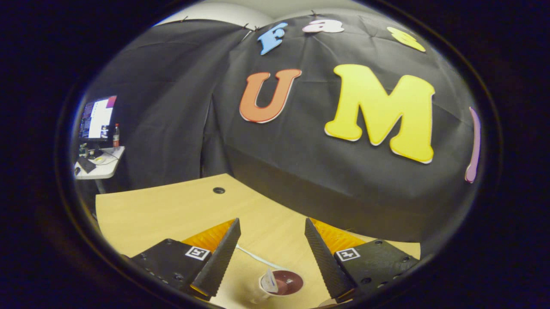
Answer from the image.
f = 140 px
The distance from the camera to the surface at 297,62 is 46 centimetres.
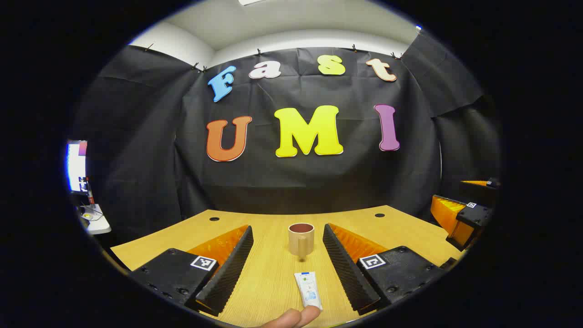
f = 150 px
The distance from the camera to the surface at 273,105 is 74 centimetres.
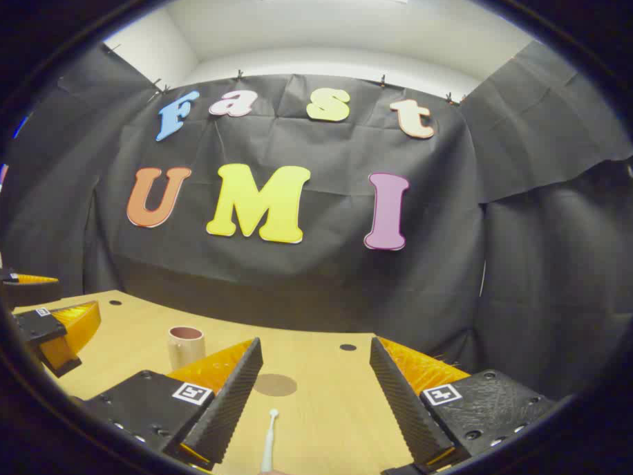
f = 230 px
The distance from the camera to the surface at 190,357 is 33 centimetres.
